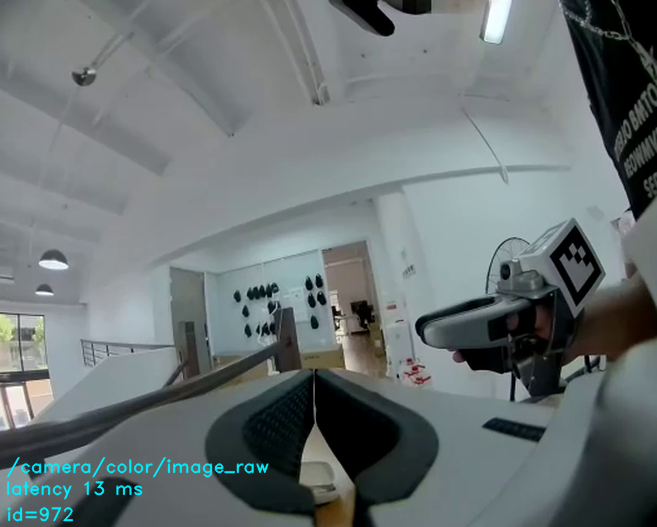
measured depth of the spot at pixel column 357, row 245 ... 3.7m
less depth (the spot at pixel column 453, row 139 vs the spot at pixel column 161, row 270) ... the spot at pixel column 453, row 139
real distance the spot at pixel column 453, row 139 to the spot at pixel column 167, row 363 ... 3.7m
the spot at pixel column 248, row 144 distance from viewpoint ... 1.9m
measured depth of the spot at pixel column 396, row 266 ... 2.6m
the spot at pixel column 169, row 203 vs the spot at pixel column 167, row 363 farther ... the spot at pixel column 169, row 203
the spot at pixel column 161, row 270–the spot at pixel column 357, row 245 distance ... 3.6m
